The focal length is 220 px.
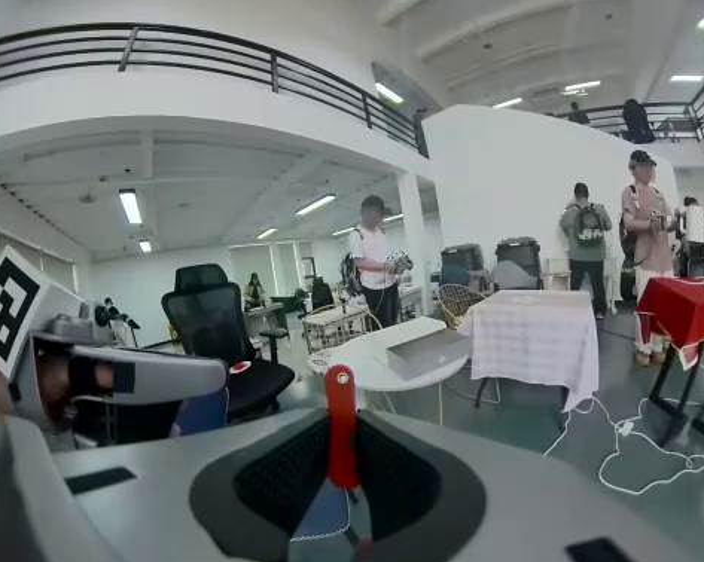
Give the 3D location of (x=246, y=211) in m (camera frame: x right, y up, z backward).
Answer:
(-2.212, 1.489, -4.413)

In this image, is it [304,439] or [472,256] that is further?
[472,256]

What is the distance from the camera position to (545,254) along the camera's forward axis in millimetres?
2747

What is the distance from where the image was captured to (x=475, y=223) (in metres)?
3.515

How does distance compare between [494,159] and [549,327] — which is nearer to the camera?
[549,327]

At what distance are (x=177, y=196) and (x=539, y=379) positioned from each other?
4639mm

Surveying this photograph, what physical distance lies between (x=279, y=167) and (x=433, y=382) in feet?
11.194

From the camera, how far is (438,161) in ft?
12.659

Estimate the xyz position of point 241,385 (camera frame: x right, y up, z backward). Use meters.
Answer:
(-0.599, -0.563, -1.063)

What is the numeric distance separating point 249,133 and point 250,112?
19.0cm

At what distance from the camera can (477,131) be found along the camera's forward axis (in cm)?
325.1

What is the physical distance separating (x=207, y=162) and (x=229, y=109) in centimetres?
116.0

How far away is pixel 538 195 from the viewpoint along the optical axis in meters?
2.750

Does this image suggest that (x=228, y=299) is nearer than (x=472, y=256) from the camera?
Yes

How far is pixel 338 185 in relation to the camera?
13.675 ft

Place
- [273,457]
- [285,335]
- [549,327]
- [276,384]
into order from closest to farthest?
[273,457] → [549,327] → [276,384] → [285,335]

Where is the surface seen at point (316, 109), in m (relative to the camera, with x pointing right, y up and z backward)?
(-0.380, 1.913, -2.172)

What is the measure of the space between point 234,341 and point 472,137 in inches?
178.61

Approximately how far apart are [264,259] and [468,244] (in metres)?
4.663

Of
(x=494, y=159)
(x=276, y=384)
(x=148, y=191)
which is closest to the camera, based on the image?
(x=276, y=384)

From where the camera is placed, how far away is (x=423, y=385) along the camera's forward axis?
52.9 centimetres

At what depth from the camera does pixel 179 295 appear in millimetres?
1138

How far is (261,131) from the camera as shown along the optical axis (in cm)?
180.2
